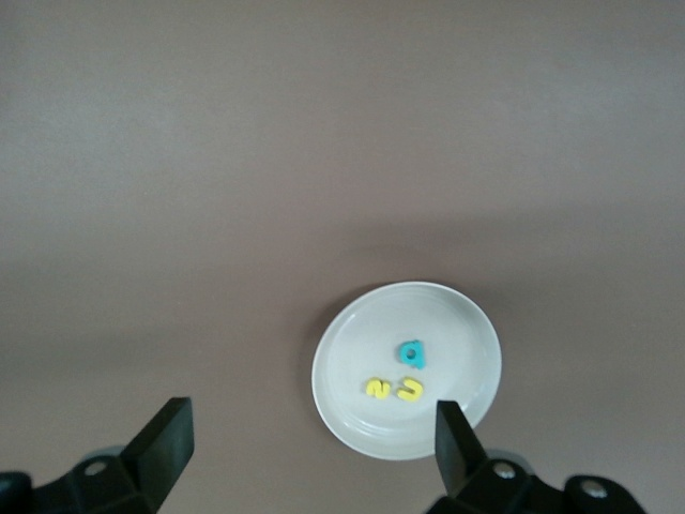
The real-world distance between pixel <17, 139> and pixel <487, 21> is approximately 44.3 centimetres.
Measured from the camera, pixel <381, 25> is 37.7 centimetres away.
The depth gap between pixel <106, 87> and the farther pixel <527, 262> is 6.9 centimetres.
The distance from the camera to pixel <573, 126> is 41.2 centimetres.
